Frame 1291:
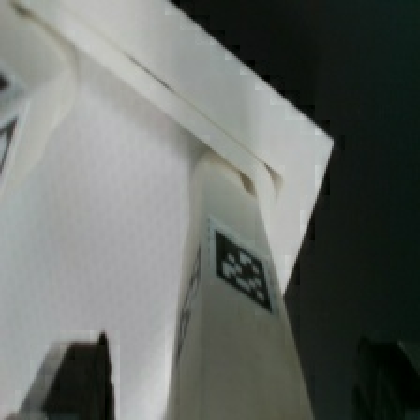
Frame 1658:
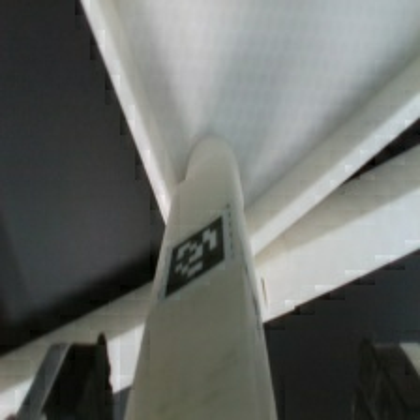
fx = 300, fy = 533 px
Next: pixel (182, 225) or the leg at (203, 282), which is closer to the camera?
The leg at (203, 282)

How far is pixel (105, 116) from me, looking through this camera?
About 18.0 centimeters

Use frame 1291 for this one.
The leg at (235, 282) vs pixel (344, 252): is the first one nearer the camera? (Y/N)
Y

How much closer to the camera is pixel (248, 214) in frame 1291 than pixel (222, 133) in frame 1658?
4.1 centimeters

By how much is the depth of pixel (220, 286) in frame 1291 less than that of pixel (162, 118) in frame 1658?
8.7 centimeters

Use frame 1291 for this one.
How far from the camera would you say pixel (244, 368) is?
About 7.3 centimeters

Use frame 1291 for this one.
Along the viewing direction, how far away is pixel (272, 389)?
About 7.3 centimeters

